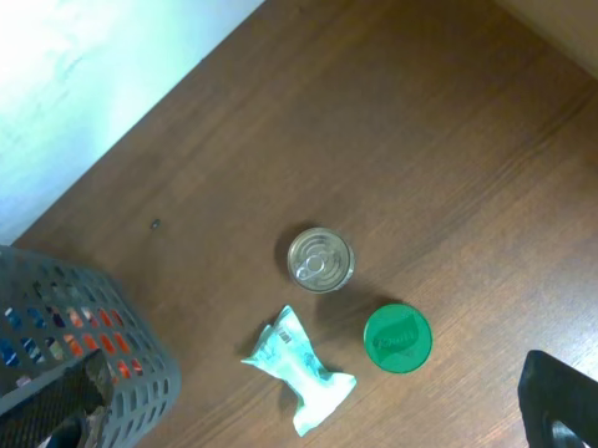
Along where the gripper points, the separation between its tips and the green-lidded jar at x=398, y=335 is 0.24 m.
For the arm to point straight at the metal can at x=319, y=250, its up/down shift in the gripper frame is 0.15 m down.
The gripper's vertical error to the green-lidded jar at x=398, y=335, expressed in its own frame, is 0.19 m down.
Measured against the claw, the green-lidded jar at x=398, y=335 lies right.
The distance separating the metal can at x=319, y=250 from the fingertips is 0.38 m.
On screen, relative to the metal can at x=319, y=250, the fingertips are lower.
